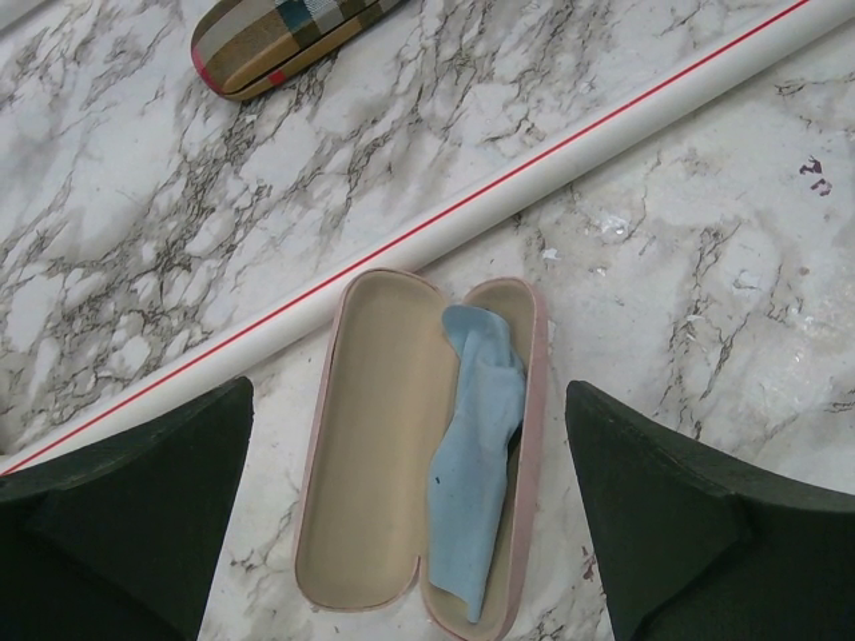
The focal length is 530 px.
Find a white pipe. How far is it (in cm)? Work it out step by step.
Pixel: (794, 26)
Edges: (417, 219), (439, 257)
Apparent size = √((439 - 417)² + (257 - 219)²) = 44 px
Actual size ≈ 2.3 cm
Depth = focal length × actual size / apparent size = 530 × 2.3 / 44 = 27.7 cm
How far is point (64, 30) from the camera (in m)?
0.419
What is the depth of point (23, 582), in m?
0.066
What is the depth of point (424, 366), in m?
0.281
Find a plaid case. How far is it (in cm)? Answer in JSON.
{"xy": [250, 43], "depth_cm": 32.1}
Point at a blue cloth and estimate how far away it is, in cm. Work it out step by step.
Pixel: (468, 481)
Edges: (462, 599), (487, 311)
Apparent size = √((487 - 462)² + (599 - 311)²) = 289 px
Actual size ≈ 13.0 cm
Depth = focal length × actual size / apparent size = 530 × 13.0 / 289 = 23.8 cm
